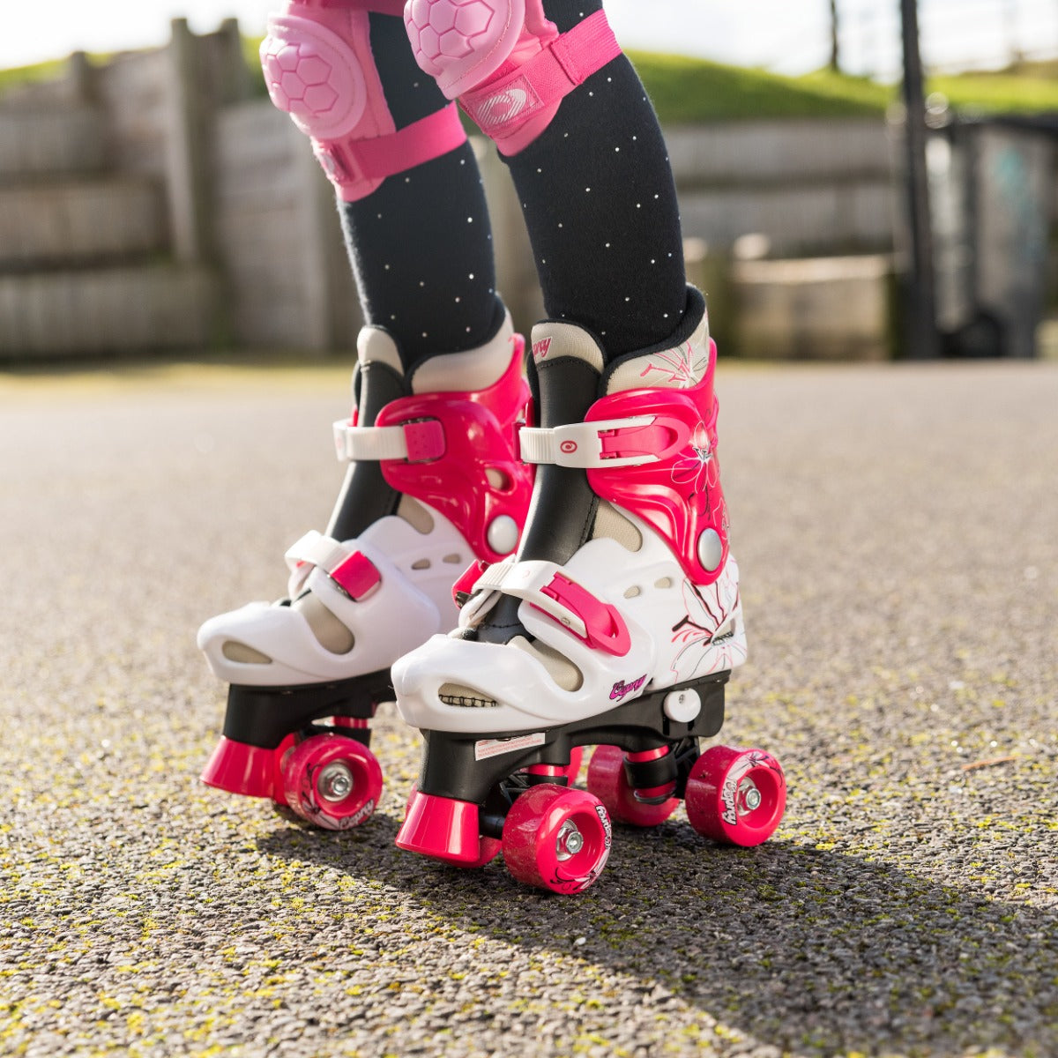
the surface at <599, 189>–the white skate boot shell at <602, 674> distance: 26 cm.
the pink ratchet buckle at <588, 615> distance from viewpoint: 109 cm.
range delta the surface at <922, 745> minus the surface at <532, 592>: 22 cm.
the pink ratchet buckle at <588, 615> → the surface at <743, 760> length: 12 cm.
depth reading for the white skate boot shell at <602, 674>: 109 cm.
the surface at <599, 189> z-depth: 113 cm.
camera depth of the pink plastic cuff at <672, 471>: 113 cm.
